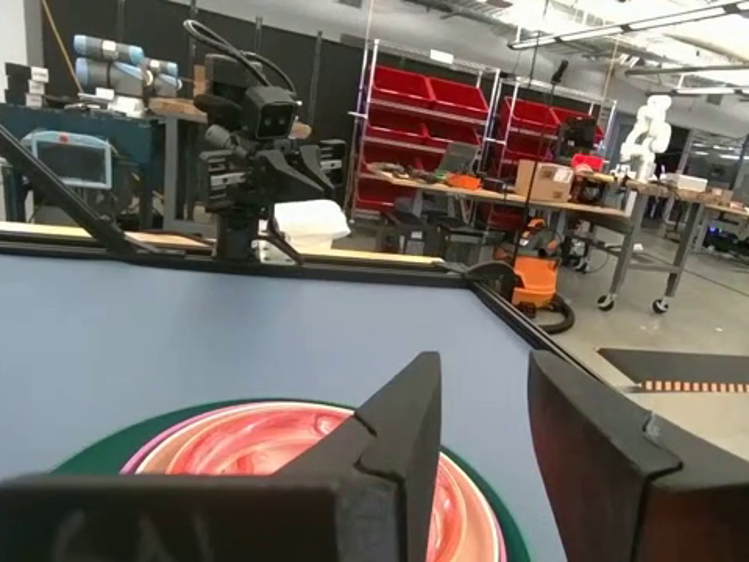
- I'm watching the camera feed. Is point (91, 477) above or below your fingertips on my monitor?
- below
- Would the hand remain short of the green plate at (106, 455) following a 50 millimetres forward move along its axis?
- yes
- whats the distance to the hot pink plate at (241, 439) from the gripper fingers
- 238 millimetres
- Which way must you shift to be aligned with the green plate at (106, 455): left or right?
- left
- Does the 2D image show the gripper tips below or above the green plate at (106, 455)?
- above
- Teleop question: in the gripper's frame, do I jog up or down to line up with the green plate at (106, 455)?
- down
